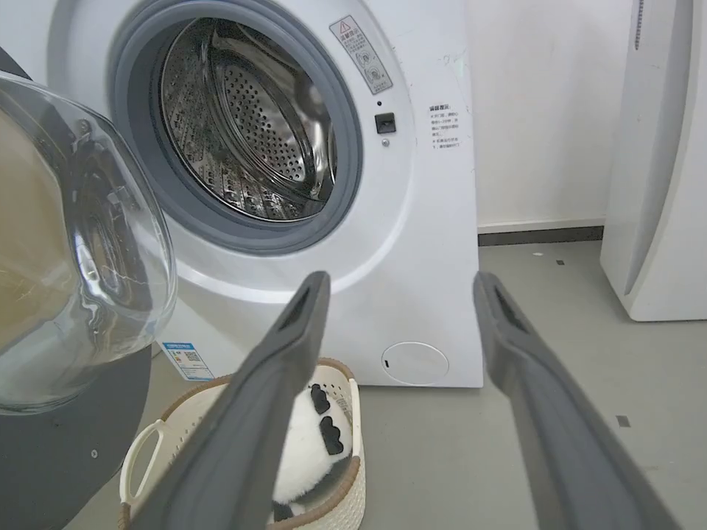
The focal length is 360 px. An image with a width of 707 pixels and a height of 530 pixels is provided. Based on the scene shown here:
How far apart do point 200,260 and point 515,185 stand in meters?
0.745

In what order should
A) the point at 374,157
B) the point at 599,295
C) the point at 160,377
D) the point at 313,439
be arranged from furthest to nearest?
1. the point at 160,377
2. the point at 599,295
3. the point at 313,439
4. the point at 374,157

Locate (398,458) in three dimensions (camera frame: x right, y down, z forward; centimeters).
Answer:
(7.2, 30.7, 56.8)

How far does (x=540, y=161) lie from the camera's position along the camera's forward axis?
0.838 meters

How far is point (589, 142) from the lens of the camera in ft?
2.562

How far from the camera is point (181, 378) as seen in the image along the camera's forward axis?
850 millimetres

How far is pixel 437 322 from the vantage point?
538mm

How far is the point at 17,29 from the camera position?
44.7 cm

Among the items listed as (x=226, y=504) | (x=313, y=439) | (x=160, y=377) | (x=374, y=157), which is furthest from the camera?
(x=160, y=377)

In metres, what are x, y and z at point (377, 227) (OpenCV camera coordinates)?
(0.033, -0.051, 0.490)

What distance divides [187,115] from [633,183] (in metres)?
0.744

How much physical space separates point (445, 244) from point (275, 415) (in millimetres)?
412

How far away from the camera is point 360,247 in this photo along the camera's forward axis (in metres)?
0.515

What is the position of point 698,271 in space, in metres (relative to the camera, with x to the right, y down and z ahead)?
(0.595, 0.011, 0.548)

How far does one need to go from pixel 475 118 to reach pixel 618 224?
397 millimetres

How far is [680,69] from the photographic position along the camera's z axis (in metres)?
0.431

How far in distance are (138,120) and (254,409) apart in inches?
22.03

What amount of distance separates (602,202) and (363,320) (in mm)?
716

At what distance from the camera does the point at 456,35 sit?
33.0cm

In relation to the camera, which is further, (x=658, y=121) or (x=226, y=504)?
(x=658, y=121)

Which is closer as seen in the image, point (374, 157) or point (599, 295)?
point (374, 157)

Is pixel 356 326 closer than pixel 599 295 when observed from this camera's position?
Yes

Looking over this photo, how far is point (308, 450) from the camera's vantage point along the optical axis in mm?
500
